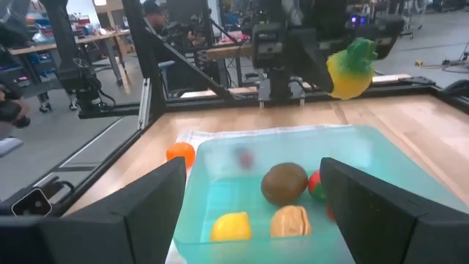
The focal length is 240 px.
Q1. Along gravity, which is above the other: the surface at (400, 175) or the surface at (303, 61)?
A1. the surface at (303, 61)

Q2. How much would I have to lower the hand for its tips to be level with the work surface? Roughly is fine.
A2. 177 millimetres

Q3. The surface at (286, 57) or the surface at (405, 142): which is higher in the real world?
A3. the surface at (286, 57)

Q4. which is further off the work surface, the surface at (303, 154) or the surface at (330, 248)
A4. the surface at (330, 248)

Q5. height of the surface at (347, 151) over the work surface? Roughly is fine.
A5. 30 millimetres

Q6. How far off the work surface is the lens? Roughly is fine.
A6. 243 millimetres

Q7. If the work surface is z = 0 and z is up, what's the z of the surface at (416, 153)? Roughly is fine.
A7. 0 millimetres

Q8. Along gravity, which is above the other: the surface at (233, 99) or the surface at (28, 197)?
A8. the surface at (28, 197)

